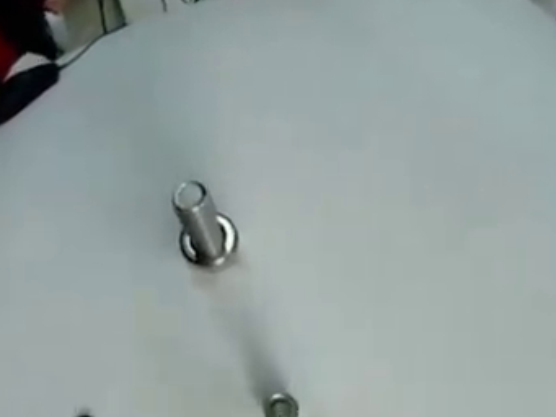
Report the depth value at point (83,367). Answer: About 18.1 cm
Measure how far point (141,10) and point (256,171) are from each other. Answer: About 170.9 cm
Where along the depth axis is point (256,171), counting from the camera? Answer: About 25.6 cm
What's the camera's distance to point (67,43)? Answer: About 97.8 cm
